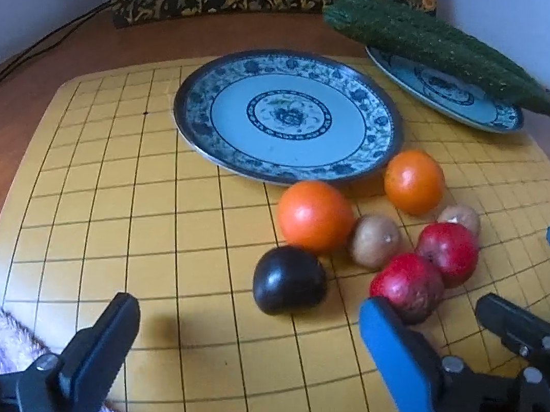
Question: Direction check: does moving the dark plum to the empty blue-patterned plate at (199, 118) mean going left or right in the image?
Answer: left

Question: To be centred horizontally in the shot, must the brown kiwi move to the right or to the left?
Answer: left

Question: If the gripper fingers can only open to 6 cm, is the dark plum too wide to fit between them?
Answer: no

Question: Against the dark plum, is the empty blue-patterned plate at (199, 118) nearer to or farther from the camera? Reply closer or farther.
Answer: farther

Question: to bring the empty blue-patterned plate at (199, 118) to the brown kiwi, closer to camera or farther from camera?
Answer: closer

